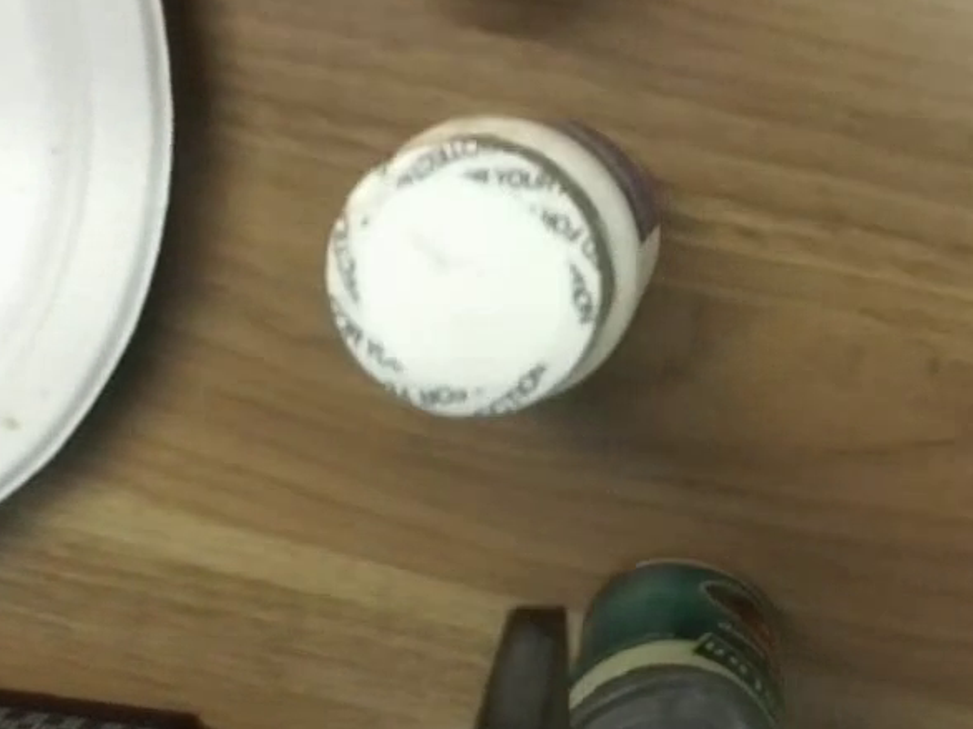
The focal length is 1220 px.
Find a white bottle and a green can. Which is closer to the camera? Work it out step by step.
White bottle: pixel (497, 238), depth ≈ 17.0 cm
Green can: pixel (673, 703), depth ≈ 21.1 cm
Depths: 17.0 < 21.1
Closer to the camera: white bottle
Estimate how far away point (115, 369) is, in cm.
26.6
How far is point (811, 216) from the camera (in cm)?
24.8
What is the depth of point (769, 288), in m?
0.25
